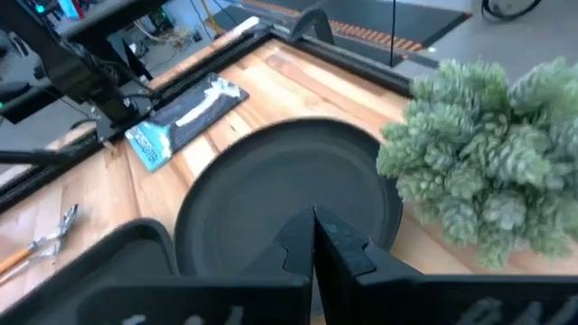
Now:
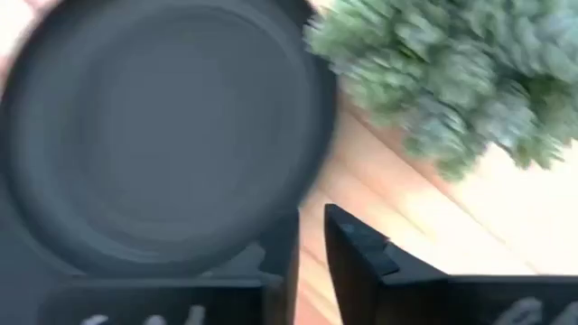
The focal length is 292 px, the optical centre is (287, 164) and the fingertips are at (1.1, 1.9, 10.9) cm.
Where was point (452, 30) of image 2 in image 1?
[458, 158]
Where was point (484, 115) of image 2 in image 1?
[487, 208]
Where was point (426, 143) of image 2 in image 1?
[450, 227]
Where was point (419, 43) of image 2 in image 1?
[438, 165]
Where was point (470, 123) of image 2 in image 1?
[481, 215]
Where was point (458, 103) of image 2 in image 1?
[463, 197]
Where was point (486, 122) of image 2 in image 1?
[489, 212]
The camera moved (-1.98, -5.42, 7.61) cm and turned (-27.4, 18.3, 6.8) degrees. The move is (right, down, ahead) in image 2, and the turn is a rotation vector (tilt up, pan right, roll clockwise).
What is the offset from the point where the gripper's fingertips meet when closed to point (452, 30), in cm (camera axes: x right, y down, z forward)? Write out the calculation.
Same point in image 1: (458, 158)
Lens distortion: small
Corrected for the turn = (458, 158) rotated by (27.4, -18.3, -6.8) degrees = (353, -1)
Disparity in x = 353 - 452 = -99 px
Pixels from centre = 353 - 287 = 66 px
Depth = (focal length × move right - pixels from centre × move ahead) / disparity = (292 × (-1.98) - 66 × 7.61) / (-99) = (-578.16 - 502.26) / (-99) = -1080.42 / (-99) = 10.9 cm
Right of the camera ≈ 6.3 cm
Down from the camera ≈ -5.1 cm
Offset = (right, down, depth) - fingertips = (6.3, -5.1, 10.9) - (1.1, 1.9, 10.9) = (5.2, -7.0, 0.0) cm
Between the fingers? no
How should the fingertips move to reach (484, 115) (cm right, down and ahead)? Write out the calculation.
Same point in image 1: (487, 208)
Lens distortion: small
Corrected for the turn = (487, 208) rotated by (27.4, -18.3, -6.8) degrees = (373, 50)
Disparity in x = 373 - 484 = -111 px
Pixels from centre = 373 - 287 = 86 px
Depth = (focal length × move right - pixels from centre × move ahead) / disparity = (292 × (-1.98) - 86 × 7.61) / (-111) = (-578.16 - 654.46) / (-111) = -1232.62 / (-111) = 11.1 cm
Right of the camera = (x - centre x) × depth / focal length = (484 - 287) × 11.1 / 292 = 7.5 cm
Down from the camera = (y - centre y) × depth / focal length = (115 - 164) × 11.1 / 292 = -1.9 cm
Offset = (right, down, depth) - fingertips = (7.5, -1.9, 11.1) - (1.1, 1.9, 10.9) = (6.4, -3.8, 0.2) cm
Between the fingers? no
